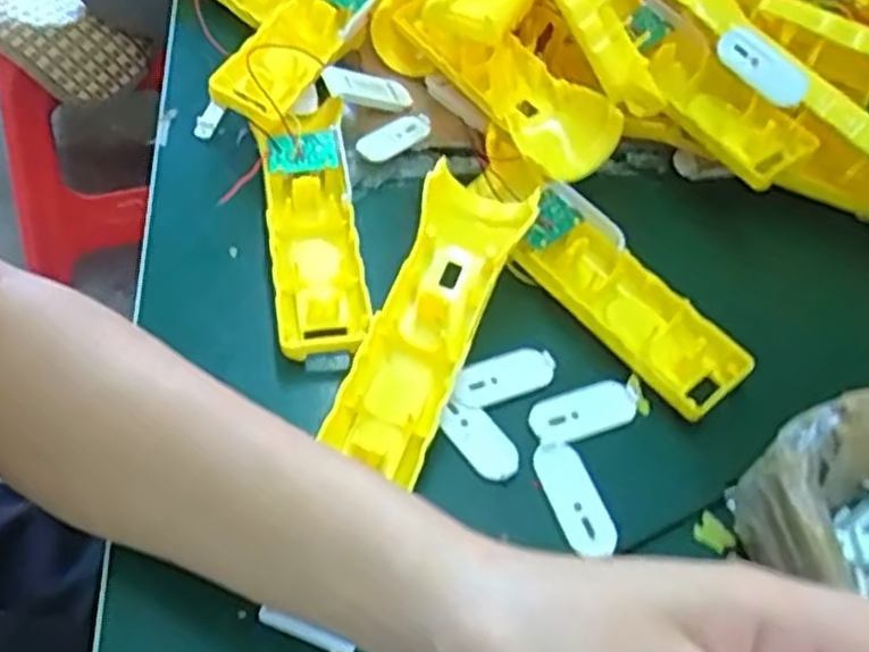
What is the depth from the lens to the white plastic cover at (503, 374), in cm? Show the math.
Edges: (451, 396), (555, 362)
Real size across the line of sight ≈ 4.9 cm
Size in the image = √((555 − 451)² + (396 − 362)²) = 109 px
Focal length ≈ 850 px
Distance = focal length × real size ÷ size in the image = 850 × 4.9 ÷ 109 = 38.2 cm
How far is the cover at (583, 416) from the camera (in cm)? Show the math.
Edges: (531, 430), (637, 395)
Real size across the line of sight ≈ 4.8 cm
Size in the image = √((637 − 531)² + (430 − 395)²) = 112 px
Distance = focal length × real size ÷ size in the image = 850 × 4.8 ÷ 112 = 36.4 cm
